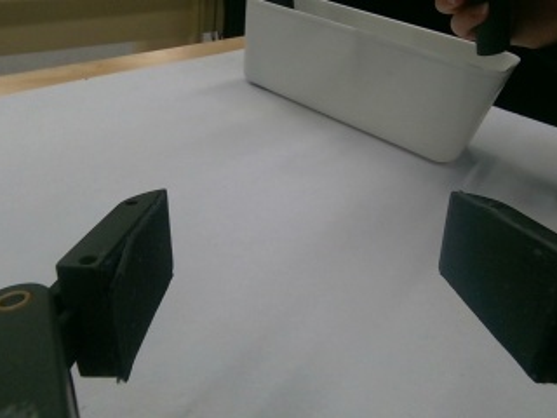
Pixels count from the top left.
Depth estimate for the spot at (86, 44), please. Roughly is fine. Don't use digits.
one thousand four hundred twenty-two millimetres

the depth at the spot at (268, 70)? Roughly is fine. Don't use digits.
four hundred twenty-nine millimetres

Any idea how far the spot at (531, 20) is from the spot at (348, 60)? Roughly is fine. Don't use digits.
one hundred forty-seven millimetres

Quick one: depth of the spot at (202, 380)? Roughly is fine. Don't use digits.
one hundred seventy millimetres

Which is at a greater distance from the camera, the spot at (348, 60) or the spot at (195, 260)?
the spot at (348, 60)

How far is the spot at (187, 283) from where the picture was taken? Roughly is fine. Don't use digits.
two hundred twelve millimetres

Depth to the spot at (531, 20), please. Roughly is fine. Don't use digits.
three hundred millimetres

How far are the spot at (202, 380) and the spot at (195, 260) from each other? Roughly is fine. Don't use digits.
seventy-five millimetres

